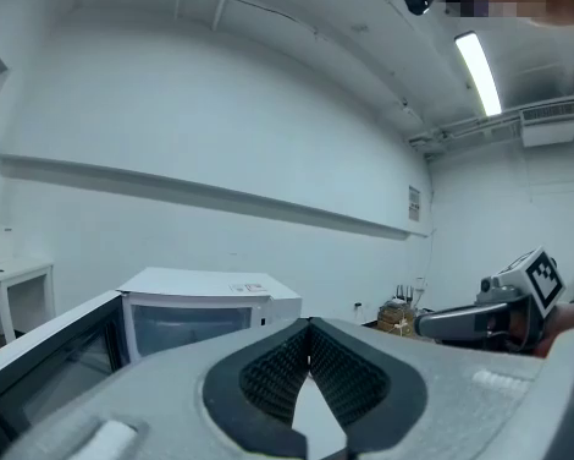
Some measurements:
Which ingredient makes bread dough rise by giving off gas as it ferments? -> Yeast
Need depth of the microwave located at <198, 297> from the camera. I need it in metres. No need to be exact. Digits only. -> 0.4
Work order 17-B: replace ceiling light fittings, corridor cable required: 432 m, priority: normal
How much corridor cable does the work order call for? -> 432 m
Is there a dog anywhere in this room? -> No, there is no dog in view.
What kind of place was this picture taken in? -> It was taken in an indoor room with plain white walls and a high ceiling with exposed pipes.
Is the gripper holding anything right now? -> No, there is nothing visible between its fingers.
